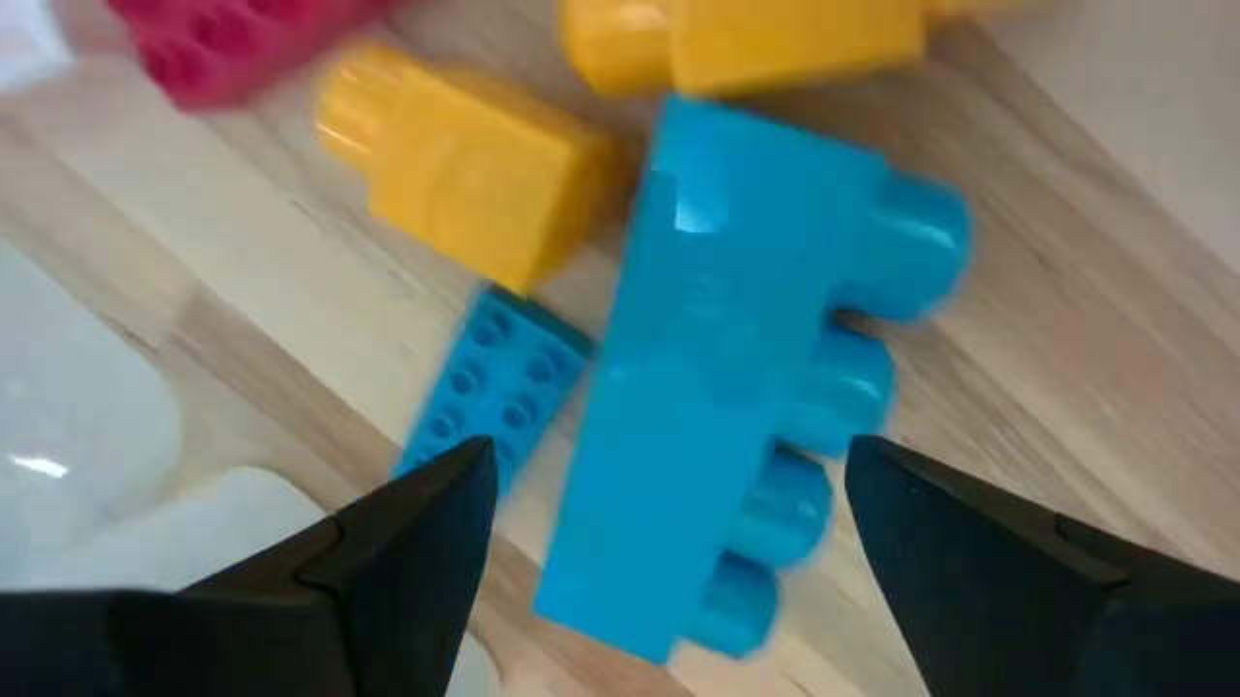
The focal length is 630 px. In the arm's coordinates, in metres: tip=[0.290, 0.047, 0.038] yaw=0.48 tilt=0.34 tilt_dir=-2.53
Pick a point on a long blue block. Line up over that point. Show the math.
Long blue block: pixel (737, 390)
Spot straight below the gripper: (705, 416)
Error right in the image ≈ 0.006 m
Error up in the image ≈ 0.006 m
Image right, in the arm's axes = (cos(yaw), sin(yaw)) = (cos(0.48), sin(0.48)) = (0.887, 0.462)
Image up, in the arm's axes = (-sin(yaw), cos(yaw)) = (-0.462, 0.887)
Move = error right · image right + error up · image up = 0.006 · (0.887, 0.462) + 0.006 · (-0.462, 0.887) = (0.003, 0.008) m
Target = tip + move = (0.290, 0.047) + (0.003, 0.008) = (0.293, 0.055) m
Length of the move = √(0.003² + 0.008²) = 0.009 m
Lined up before the move (within 0.02 m)? 0.009 < 0.02, so yes
